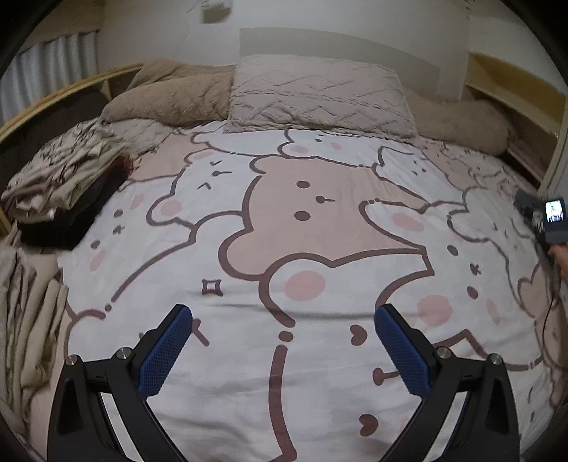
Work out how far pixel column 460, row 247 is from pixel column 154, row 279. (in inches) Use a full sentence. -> In the real scene, pixel column 460, row 247 and pixel column 154, row 279 are separated by 19.1 inches, point to point.
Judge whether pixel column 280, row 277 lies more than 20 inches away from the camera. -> no
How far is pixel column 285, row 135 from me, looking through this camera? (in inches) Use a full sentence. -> From the lens, pixel column 285, row 135 is about 22.1 inches away.
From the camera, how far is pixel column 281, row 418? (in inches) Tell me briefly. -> The depth of pixel column 281, row 418 is 5.8 inches.
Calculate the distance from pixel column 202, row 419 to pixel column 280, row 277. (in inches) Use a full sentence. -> Taking depth into account, pixel column 202, row 419 and pixel column 280, row 277 are 7.1 inches apart.
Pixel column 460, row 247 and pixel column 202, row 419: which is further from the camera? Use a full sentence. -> Seen from the camera, of pixel column 460, row 247 and pixel column 202, row 419 the further one is pixel column 460, row 247.
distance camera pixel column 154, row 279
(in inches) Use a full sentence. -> The photo places pixel column 154, row 279 at a depth of 9.6 inches.
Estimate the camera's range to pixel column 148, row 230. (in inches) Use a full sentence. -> Along the camera's viewing axis, pixel column 148, row 230 is 12.2 inches out.
